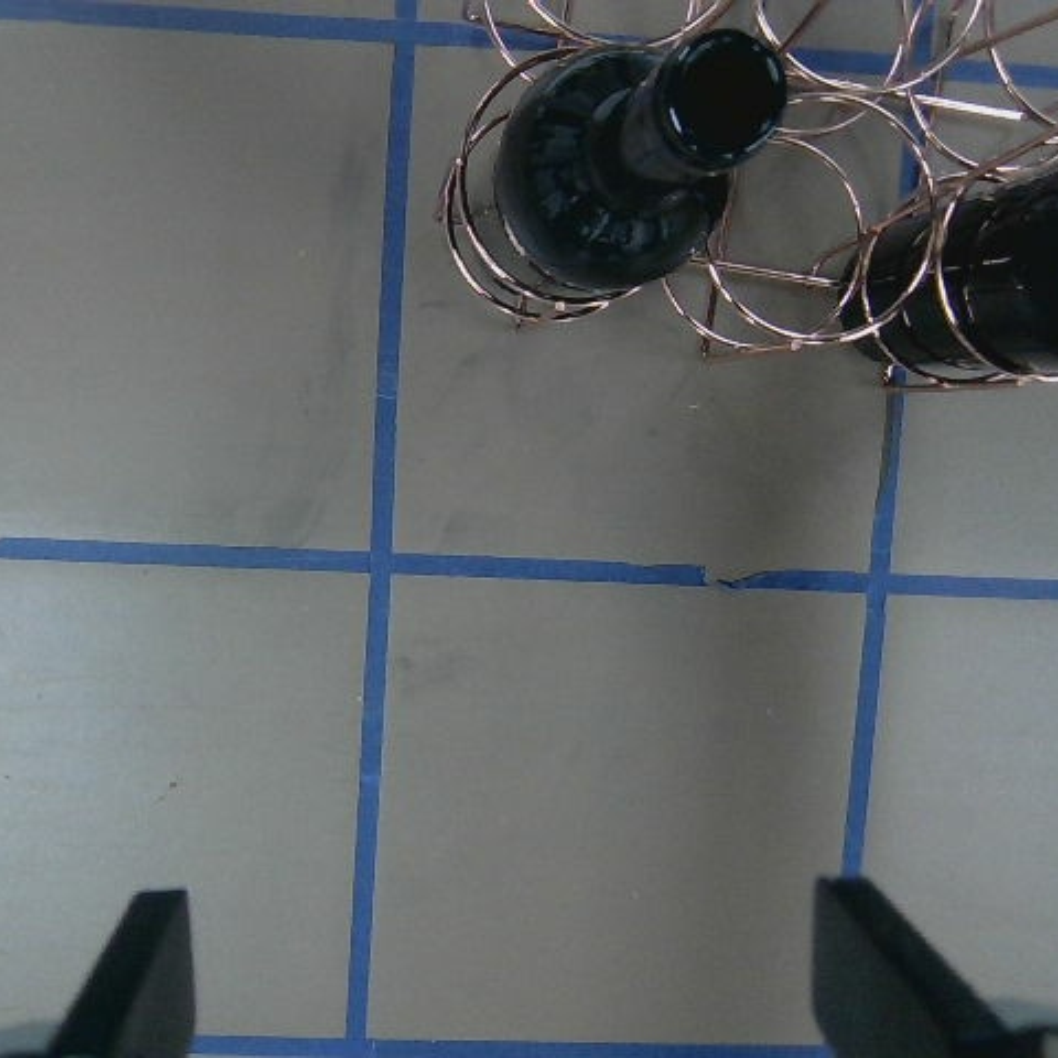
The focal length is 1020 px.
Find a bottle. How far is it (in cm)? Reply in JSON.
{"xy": [622, 142], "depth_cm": 25.3}
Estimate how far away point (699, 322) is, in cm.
46.9
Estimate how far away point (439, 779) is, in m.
0.485
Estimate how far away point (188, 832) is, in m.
0.482
